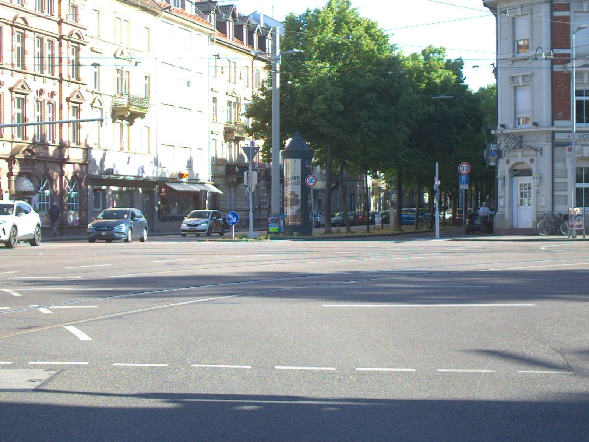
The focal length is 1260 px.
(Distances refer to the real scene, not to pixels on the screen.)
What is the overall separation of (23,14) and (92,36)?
7966 millimetres

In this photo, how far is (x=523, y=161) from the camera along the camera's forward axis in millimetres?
59151

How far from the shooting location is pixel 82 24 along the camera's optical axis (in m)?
74.3

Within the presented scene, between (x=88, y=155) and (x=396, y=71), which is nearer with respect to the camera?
(x=396, y=71)

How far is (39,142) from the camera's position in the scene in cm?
6930

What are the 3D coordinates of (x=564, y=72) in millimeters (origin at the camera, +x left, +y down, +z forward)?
(-12313, -6717, 57681)

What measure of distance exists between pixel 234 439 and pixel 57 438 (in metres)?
1.09

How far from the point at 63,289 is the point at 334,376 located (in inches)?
379

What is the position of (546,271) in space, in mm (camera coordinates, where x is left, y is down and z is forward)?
(-4861, 963, 24455)

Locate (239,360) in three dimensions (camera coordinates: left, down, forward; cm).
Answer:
(50, 124, 1138)

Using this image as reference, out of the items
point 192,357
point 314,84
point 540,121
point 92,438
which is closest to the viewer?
point 92,438

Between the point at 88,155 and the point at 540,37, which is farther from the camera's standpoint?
the point at 88,155

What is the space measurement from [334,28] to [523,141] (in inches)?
557

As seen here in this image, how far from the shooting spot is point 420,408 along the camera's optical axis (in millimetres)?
9111

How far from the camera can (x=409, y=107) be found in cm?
6934

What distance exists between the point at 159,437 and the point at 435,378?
3.46m

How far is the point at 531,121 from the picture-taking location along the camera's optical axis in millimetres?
59404

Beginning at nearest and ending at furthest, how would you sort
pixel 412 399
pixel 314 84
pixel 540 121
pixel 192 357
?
pixel 412 399
pixel 192 357
pixel 540 121
pixel 314 84

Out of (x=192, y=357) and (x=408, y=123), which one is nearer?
(x=192, y=357)

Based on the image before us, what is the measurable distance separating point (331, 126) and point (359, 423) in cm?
5949

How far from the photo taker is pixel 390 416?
8.76 m

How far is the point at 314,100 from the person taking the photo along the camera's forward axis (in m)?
66.8

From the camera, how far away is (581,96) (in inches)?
2271
